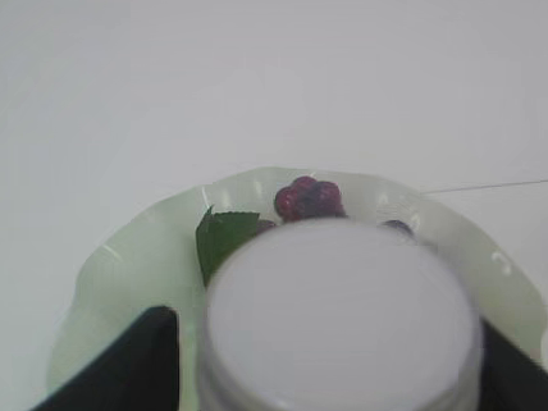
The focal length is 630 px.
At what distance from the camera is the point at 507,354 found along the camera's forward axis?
9.6 cm

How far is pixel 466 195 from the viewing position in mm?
449

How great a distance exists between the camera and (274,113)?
0.551 metres

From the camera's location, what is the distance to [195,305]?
0.355m

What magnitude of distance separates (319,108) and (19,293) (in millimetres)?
293

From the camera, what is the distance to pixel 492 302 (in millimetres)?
303

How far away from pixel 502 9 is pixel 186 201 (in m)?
0.546

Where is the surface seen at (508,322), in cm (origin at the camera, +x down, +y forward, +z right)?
(5.4, 29.0, 10.8)

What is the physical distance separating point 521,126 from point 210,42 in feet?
1.088

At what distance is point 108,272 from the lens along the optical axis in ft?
1.053

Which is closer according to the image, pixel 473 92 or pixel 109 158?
pixel 109 158

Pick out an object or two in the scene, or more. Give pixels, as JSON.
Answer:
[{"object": "bottle", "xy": [339, 365]}]

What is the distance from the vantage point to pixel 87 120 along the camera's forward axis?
0.544m

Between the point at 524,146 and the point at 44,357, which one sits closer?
the point at 44,357

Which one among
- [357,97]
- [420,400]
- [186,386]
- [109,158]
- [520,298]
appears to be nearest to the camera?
[420,400]

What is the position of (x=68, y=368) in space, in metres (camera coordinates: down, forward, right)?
(0.068, 0.272, -0.086)

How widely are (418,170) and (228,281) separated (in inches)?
15.83

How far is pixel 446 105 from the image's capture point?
55.5cm
